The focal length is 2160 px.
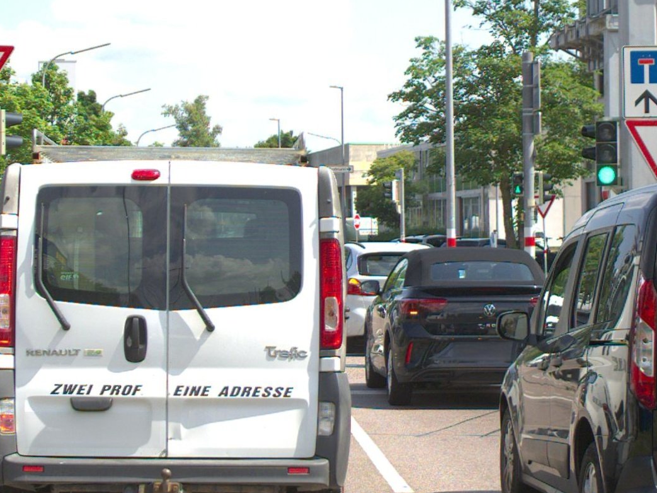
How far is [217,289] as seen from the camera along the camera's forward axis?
10.5 meters

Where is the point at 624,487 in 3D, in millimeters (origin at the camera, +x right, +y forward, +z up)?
(1321, 9714, -1068)

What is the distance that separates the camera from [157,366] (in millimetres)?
10408

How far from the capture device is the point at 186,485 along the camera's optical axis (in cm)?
1036

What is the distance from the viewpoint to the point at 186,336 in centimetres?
1049

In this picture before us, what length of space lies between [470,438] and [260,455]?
705 centimetres

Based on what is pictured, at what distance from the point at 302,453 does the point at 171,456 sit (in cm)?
64

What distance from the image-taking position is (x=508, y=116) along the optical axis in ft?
223

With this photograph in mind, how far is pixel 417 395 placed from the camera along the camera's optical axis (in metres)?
20.1

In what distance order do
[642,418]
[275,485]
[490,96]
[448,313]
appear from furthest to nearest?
[490,96], [448,313], [275,485], [642,418]

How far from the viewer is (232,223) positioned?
10.6 meters

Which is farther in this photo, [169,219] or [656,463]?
[169,219]

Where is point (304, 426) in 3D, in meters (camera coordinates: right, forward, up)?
(-0.12, 10.57, -0.87)

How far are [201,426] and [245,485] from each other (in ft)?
1.24

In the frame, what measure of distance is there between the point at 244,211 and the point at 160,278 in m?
2.27

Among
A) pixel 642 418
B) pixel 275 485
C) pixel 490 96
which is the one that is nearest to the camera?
pixel 642 418

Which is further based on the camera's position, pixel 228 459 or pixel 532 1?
pixel 532 1

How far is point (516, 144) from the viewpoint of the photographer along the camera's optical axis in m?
68.0

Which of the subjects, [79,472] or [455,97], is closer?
[79,472]

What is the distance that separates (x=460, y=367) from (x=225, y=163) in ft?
28.0

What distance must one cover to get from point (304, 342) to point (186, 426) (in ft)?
2.32

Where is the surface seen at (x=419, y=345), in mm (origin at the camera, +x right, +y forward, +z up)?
(836, 19967, -907)

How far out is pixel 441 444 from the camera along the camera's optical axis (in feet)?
55.8
